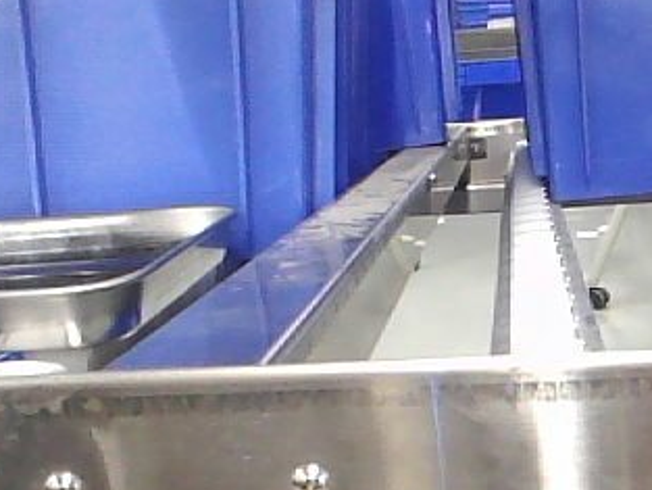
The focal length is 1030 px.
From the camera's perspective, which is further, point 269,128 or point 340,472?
point 269,128

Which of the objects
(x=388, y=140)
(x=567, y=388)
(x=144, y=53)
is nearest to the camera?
(x=567, y=388)

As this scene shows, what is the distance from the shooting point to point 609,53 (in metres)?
0.638

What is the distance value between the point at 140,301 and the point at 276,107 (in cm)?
17.7

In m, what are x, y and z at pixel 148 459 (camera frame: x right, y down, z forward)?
(-0.040, 0.049, 0.239)

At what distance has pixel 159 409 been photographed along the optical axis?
0.238m

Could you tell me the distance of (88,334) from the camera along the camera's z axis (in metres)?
0.360

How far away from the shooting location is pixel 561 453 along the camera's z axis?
8.78 inches

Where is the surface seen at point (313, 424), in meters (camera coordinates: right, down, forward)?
(-0.003, 0.041, 0.233)

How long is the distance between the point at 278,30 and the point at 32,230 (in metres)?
0.152

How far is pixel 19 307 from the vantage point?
0.355 m

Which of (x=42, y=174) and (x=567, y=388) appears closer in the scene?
(x=567, y=388)

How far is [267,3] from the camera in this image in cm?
51.7

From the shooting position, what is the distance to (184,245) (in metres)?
0.432

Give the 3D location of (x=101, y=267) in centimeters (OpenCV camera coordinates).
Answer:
(-9.2, 1.0, 44.1)

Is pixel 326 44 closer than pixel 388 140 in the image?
Yes

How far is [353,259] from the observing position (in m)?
0.469

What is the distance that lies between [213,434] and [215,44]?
12.37 inches

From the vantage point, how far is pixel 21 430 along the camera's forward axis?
0.242 metres

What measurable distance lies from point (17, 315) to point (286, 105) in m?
0.212

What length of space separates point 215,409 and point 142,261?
209mm

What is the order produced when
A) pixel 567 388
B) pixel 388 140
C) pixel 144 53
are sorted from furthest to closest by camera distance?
1. pixel 388 140
2. pixel 144 53
3. pixel 567 388

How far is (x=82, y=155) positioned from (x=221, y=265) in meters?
0.102
